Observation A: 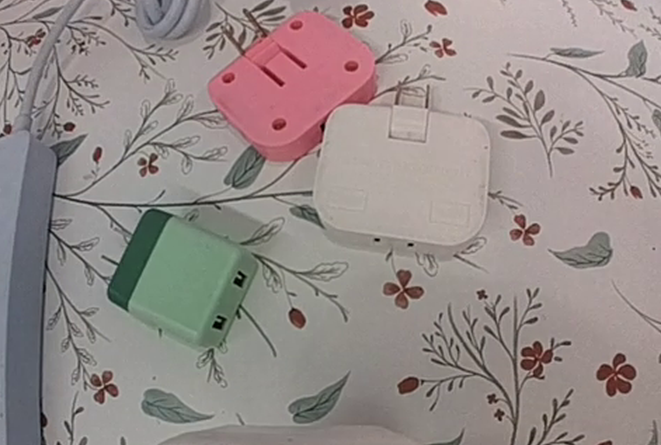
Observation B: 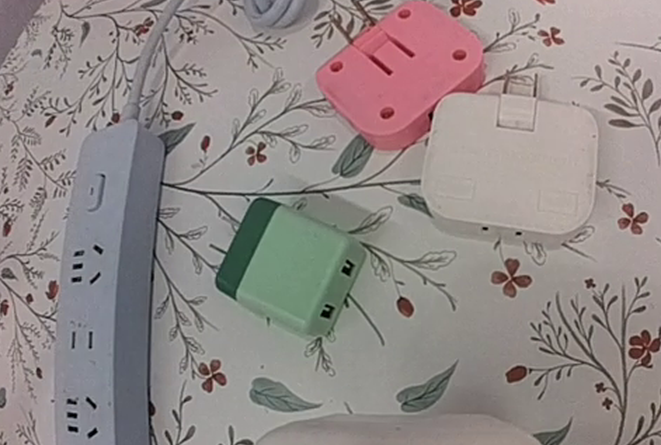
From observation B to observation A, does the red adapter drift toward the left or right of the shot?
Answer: left
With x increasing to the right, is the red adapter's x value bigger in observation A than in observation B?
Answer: no
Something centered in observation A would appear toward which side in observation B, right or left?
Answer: right
